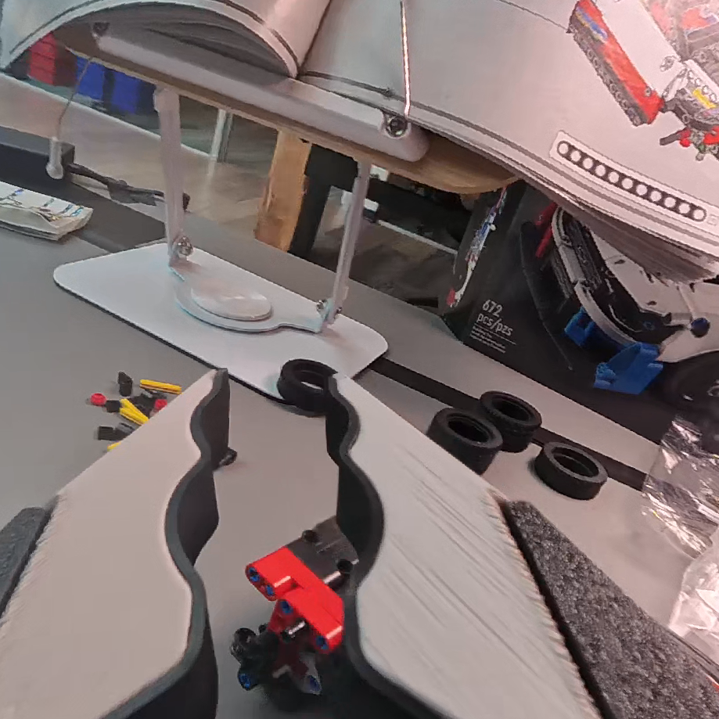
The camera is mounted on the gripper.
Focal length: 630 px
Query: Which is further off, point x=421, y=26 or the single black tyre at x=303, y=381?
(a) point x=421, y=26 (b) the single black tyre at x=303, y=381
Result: (b) the single black tyre at x=303, y=381
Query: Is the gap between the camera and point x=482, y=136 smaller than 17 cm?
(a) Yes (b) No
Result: (b) No
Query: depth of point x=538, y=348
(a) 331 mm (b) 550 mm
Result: (b) 550 mm
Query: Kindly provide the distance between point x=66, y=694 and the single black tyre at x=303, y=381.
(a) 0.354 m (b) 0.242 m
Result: (a) 0.354 m
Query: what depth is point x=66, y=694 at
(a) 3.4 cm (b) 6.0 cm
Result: (b) 6.0 cm
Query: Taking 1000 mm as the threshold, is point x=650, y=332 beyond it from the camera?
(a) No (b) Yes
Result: (a) No
